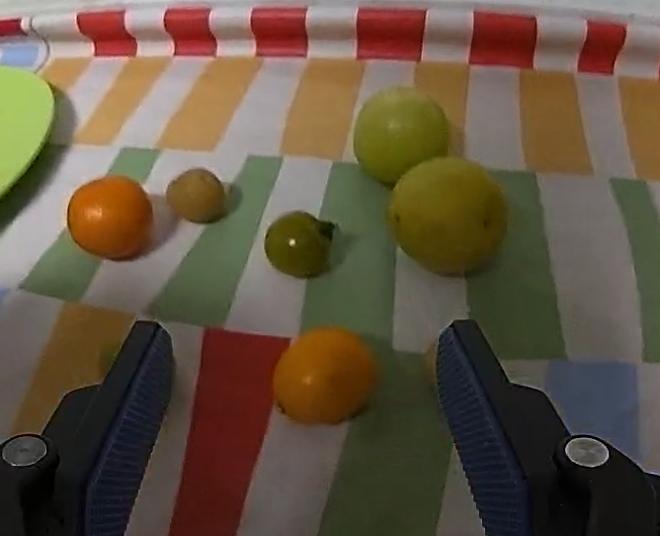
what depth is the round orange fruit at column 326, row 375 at approx. 204 millimetres
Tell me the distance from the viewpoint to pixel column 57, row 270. approx. 275 millimetres
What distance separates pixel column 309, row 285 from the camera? approx. 264 millimetres
